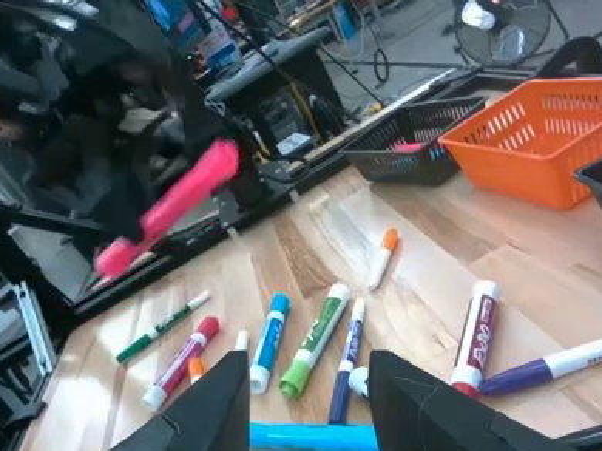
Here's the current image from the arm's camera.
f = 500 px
Prompt: If this image were split down the middle into two tiles, which tile would lack the navy-and-white marker at 565,362, right or left?
Response: Left.

Prompt: Turn this picture through a full turn: is the navy-and-white marker at 565,362 then on the right or left of it?
Response: Right.

Prompt: Is the blue marker at 264,357 the wrong answer to 'which is more to the left in this image, the blue marker at 264,357 or the orange marker at 391,238?'
Response: No.

Prompt: Would light from a torch held at the orange marker at 391,238 have to travel left or right across the picture to reach the blue marker at 264,357?
Response: Left.

Prompt: If a gradient fades the image to black at its bottom edge, which of the navy-and-white marker at 565,362 or the orange marker at 391,238 would be dimmed more?
Response: The navy-and-white marker.

Prompt: If you moved straight from the lens to each object at the same pace, which trip, to the navy-and-white marker at 565,362 or the orange marker at 391,238, would be slower?
Response: The orange marker.

